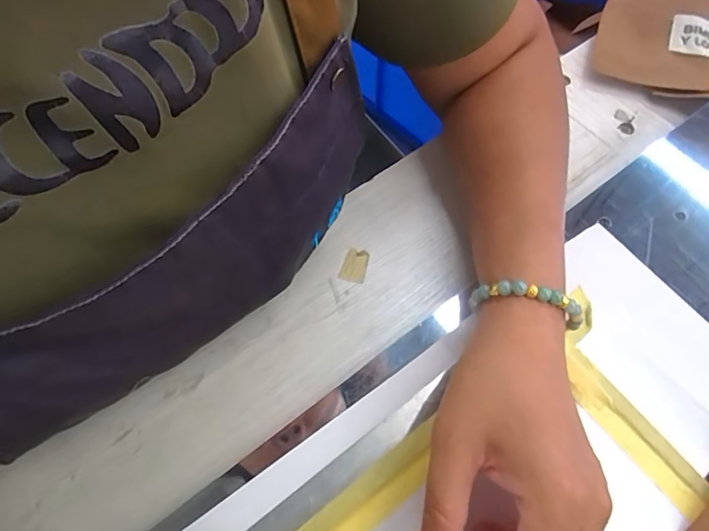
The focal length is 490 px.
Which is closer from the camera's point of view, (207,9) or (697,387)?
(207,9)

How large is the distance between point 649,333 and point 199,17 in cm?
30.9

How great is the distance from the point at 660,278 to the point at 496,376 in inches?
6.63

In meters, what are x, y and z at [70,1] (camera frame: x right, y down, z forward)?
(-0.098, -0.091, 0.169)

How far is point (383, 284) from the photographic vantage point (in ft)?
1.11

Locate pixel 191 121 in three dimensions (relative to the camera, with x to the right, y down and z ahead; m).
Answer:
(-0.072, -0.064, 0.217)

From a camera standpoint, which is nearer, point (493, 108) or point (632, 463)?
point (632, 463)

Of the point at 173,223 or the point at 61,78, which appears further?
the point at 173,223

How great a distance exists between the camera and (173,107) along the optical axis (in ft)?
0.69

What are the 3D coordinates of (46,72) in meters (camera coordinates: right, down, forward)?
(-0.107, -0.068, 0.171)

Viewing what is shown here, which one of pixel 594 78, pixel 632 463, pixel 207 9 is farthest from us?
pixel 594 78

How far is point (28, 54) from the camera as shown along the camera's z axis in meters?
0.17

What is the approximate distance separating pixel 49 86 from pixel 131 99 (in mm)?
30

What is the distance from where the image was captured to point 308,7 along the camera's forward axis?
227 mm

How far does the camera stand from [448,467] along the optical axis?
220 mm

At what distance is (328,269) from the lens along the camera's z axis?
345mm

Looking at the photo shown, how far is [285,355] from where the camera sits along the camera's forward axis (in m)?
0.32

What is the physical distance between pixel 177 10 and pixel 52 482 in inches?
10.38

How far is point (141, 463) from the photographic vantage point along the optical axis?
288mm

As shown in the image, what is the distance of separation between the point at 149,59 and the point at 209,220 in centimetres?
6.8

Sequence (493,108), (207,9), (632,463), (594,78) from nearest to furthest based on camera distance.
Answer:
1. (207,9)
2. (632,463)
3. (493,108)
4. (594,78)

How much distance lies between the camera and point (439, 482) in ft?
0.71

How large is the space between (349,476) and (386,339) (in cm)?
8.9
